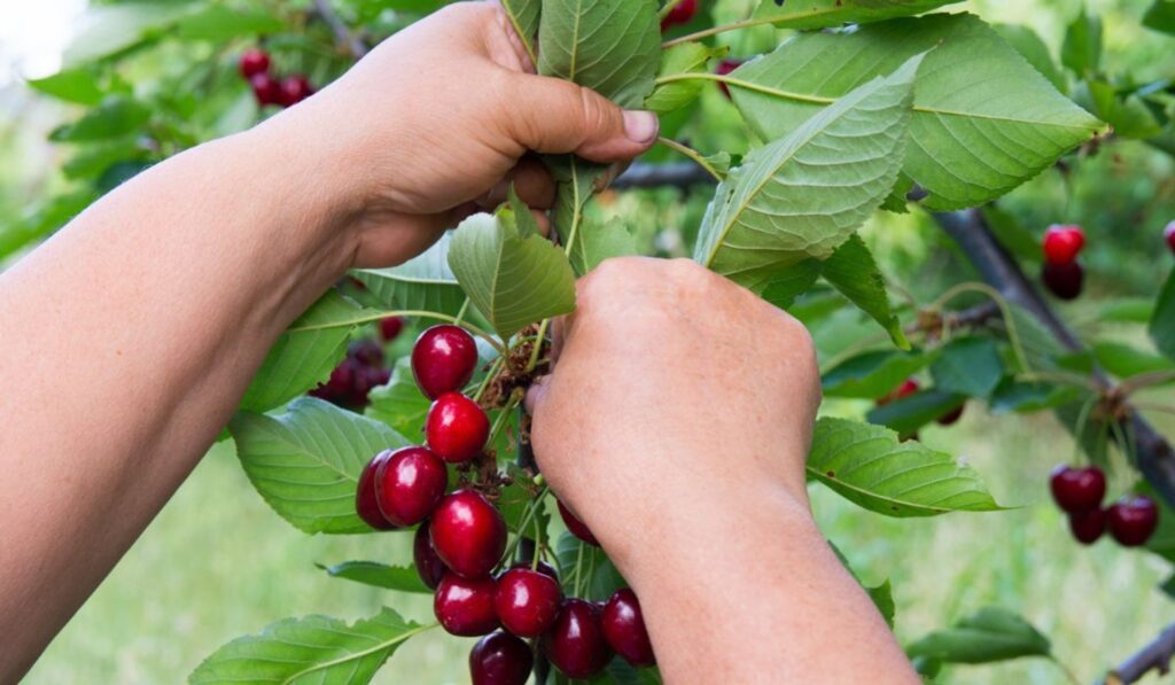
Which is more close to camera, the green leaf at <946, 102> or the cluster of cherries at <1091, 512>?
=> green leaf
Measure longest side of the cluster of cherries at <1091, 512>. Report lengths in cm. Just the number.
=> 5.4
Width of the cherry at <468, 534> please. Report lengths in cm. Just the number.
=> 2.4
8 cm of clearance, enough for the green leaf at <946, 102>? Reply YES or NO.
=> YES
